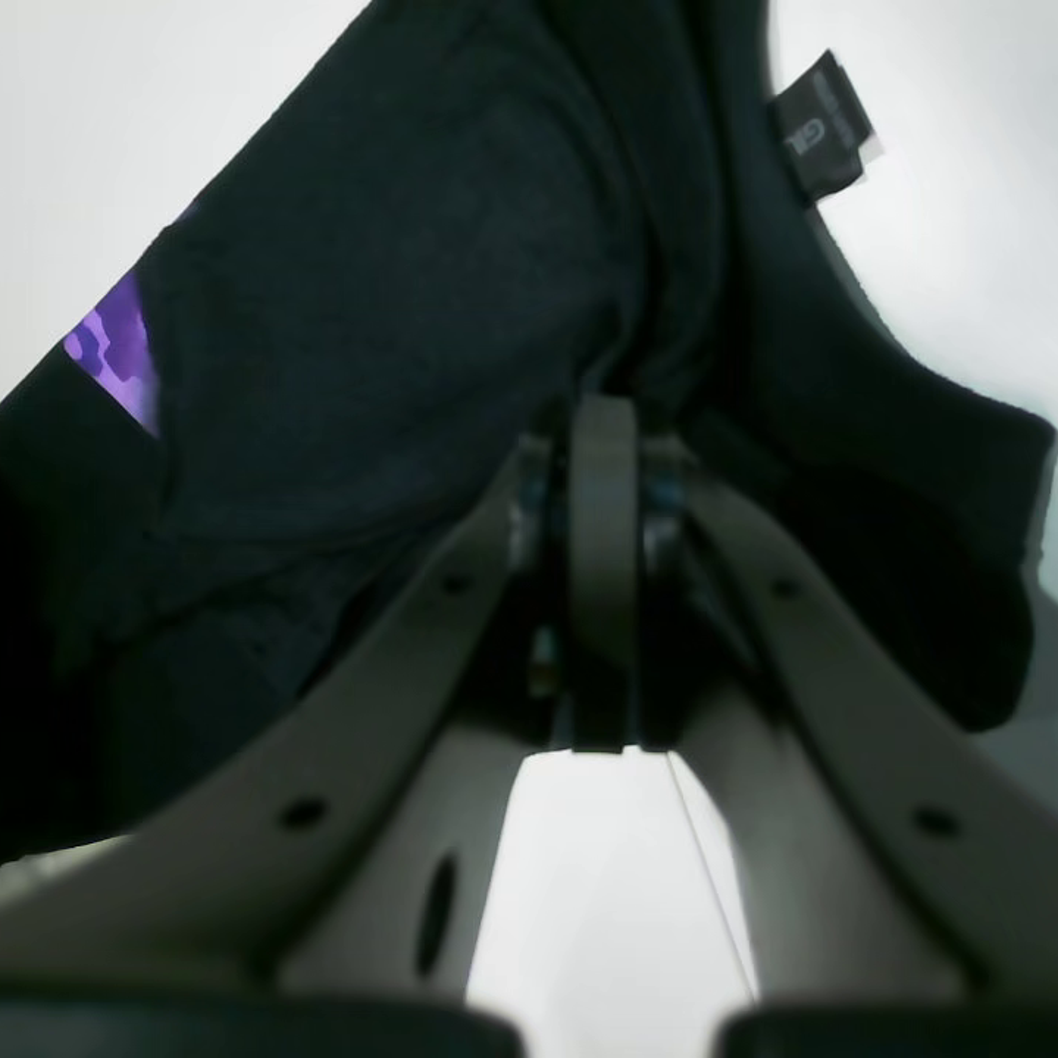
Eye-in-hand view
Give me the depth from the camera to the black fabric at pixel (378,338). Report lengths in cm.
The black fabric at pixel (378,338) sits about 22.8 centimetres away.
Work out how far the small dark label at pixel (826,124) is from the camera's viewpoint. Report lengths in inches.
The depth is 6.8 inches.
